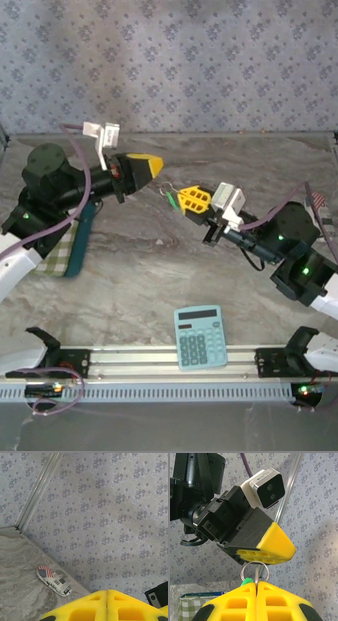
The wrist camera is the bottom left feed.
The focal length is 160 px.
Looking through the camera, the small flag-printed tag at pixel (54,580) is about 0.67m away.
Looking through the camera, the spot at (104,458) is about 0.70m away.
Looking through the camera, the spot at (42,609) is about 0.58m away.
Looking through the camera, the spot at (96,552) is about 0.80m away.
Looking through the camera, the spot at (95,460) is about 0.72m away.
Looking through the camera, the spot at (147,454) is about 0.63m away.
